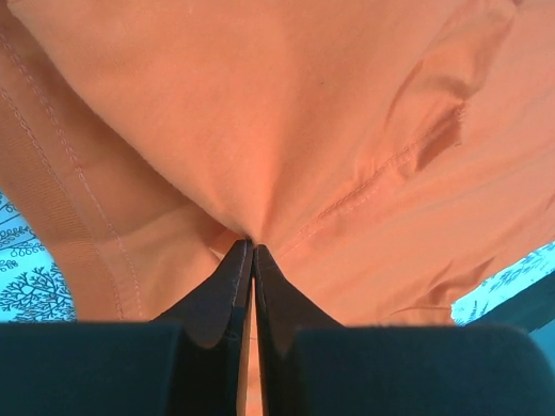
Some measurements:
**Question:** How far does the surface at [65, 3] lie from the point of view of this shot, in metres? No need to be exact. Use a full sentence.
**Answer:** The surface at [65, 3] has a depth from the camera of 0.11 m.

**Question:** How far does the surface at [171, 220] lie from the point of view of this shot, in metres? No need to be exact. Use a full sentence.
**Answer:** The surface at [171, 220] has a depth from the camera of 0.17 m.

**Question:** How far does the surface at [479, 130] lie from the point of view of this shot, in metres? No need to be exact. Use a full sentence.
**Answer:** The surface at [479, 130] has a depth from the camera of 0.26 m.

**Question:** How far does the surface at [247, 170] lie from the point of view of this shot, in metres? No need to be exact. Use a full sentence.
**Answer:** The surface at [247, 170] has a depth from the camera of 0.16 m.

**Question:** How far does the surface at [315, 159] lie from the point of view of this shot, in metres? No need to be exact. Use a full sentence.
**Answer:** The surface at [315, 159] has a depth from the camera of 0.18 m.

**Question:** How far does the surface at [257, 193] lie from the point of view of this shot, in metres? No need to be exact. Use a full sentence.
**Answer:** The surface at [257, 193] has a depth from the camera of 0.16 m.

